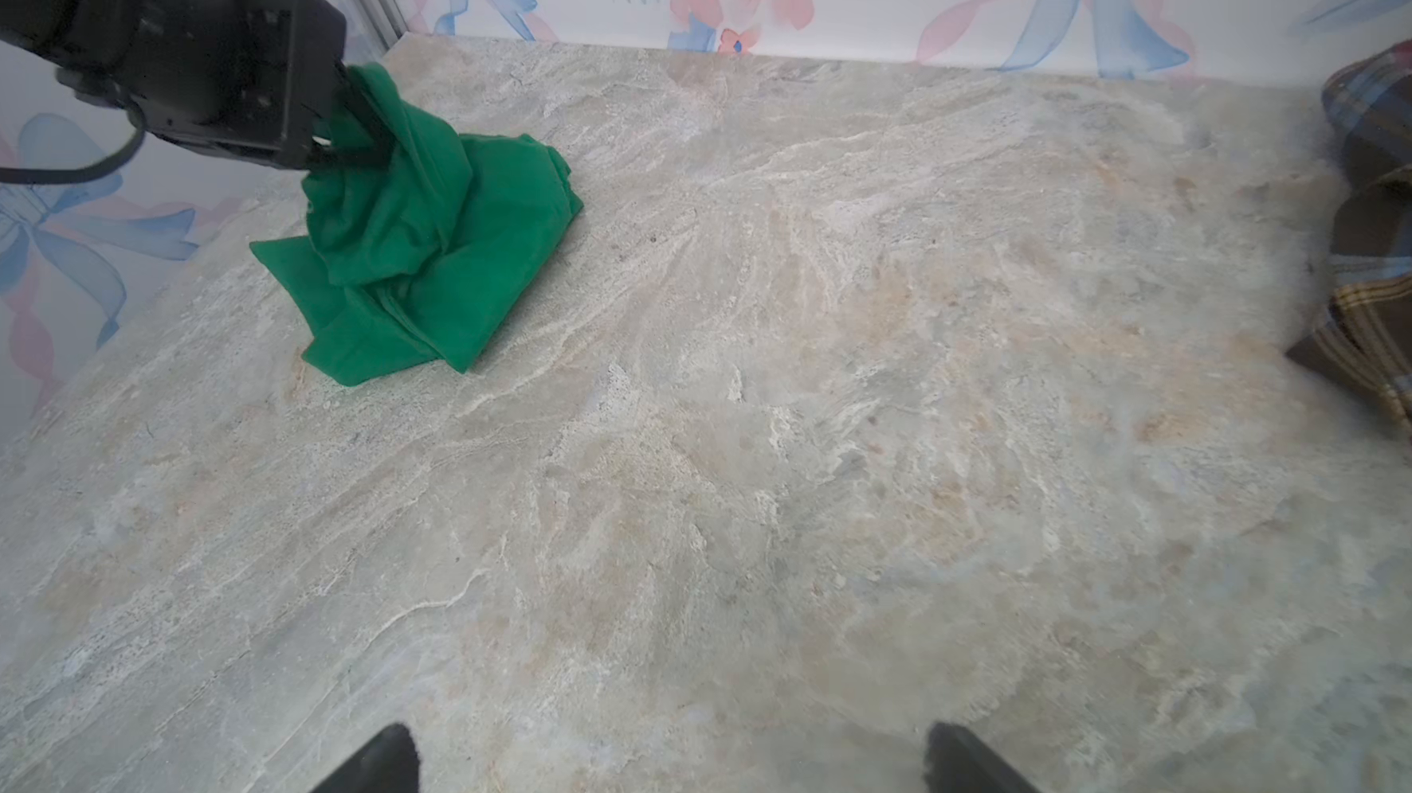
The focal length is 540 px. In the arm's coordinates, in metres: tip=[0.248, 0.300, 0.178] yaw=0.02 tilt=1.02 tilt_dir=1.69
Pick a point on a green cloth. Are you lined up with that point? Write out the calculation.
Green cloth: pixel (435, 235)
Where the gripper would land if it went straight down: (737, 772)
Offset right in the image ≈ -0.168 m
Offset up in the image ≈ 0.279 m
Image right, in the arm's axes = (cos(yaw), sin(yaw)) = (cos(0.02), sin(0.02)) = (1.000, 0.020)
Image up, in the arm's axes = (-sin(yaw), cos(yaw)) = (-0.020, 1.000)
Move = offset right · image right + offset up · image up = -0.168 · (1.000, 0.020) + 0.279 · (-0.020, 1.000) = (-0.174, 0.276) m
Goal = tip + move = (0.248, 0.300) + (-0.174, 0.276) = (0.074, 0.576) m
Length of the move = √((-0.174)² + 0.276²) = 0.326 m
Lined up (within 0.02 m)? 0.326 ≥ 0.02, so no
